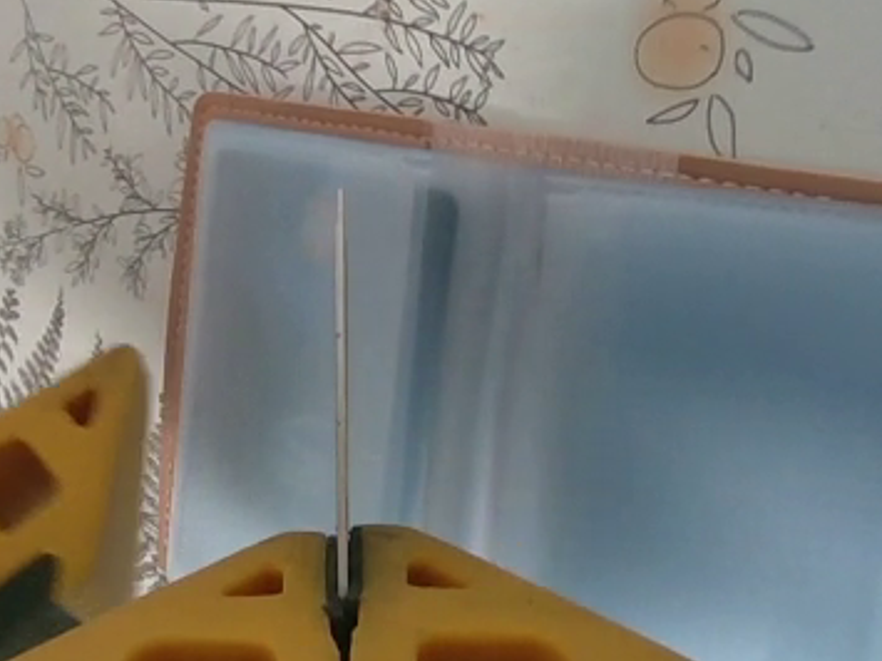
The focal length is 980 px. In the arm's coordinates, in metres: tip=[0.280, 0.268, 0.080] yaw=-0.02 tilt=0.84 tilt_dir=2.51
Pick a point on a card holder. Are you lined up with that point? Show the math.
Card holder: pixel (731, 416)
Going straight down, the gripper lands at: (639, 458)
Error right in the picture ≈ 0.013 m
Error up in the picture ≈ 0.007 m
Picture right, in the arm's axes = (cos(yaw), sin(yaw)) = (cos(-0.02), sin(-0.02)) = (1.000, -0.020)
Picture up, in the arm's axes = (-sin(yaw), cos(yaw)) = (0.020, 1.000)
Move = error right × picture right + error up × picture up = 0.013 × (1.000, -0.020) + 0.007 × (0.020, 1.000) = (0.013, 0.007) m
Goal = tip + move = (0.280, 0.268) + (0.013, 0.007) = (0.293, 0.275) m
Distance to move = √(0.013² + 0.007²) = 0.015 m
Lined up (within 0.02 m)? 0.015 < 0.02, so yes
